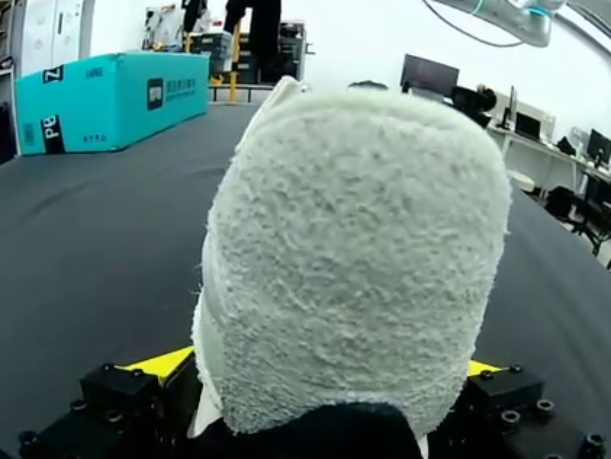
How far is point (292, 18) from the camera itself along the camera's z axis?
8.488 ft

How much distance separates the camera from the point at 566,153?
256.5 cm

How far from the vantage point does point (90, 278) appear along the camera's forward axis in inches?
6.35

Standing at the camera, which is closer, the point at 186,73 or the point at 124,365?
the point at 124,365

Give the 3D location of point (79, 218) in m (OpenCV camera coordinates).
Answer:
(-0.204, -0.011, 0.222)

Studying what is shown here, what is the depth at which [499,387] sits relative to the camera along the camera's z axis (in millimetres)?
60

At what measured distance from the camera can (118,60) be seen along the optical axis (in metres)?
0.34

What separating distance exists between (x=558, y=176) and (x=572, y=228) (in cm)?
95.8

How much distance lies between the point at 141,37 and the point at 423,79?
3261mm

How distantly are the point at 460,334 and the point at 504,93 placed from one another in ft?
12.38

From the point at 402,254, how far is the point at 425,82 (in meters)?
3.29

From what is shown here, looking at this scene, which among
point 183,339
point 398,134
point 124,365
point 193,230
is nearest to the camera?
point 398,134

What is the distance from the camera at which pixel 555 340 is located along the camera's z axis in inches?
5.72

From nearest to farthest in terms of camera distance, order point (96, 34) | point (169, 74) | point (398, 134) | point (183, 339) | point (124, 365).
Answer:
point (398, 134) < point (124, 365) < point (183, 339) < point (169, 74) < point (96, 34)

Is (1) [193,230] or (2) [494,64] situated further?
(2) [494,64]

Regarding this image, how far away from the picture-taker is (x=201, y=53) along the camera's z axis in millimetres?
2437

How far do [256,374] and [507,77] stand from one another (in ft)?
12.71

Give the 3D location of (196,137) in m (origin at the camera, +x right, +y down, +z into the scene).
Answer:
(-0.189, -0.160, 0.493)

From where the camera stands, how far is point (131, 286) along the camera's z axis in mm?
162

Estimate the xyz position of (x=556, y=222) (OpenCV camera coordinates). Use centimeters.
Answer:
(36.8, -1.3, 33.9)

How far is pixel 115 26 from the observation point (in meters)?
2.44

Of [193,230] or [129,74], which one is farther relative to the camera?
[129,74]

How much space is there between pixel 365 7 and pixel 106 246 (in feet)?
10.88
